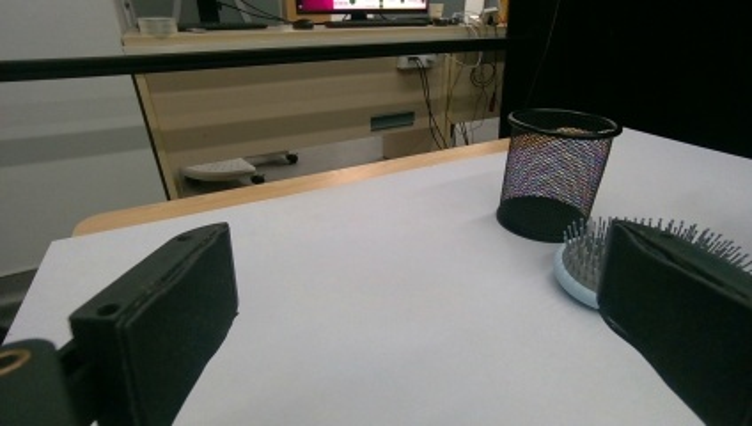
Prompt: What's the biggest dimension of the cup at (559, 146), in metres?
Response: Probably 0.125 metres.

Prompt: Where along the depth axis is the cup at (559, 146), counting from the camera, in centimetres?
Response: I'd estimate 29.9 centimetres.

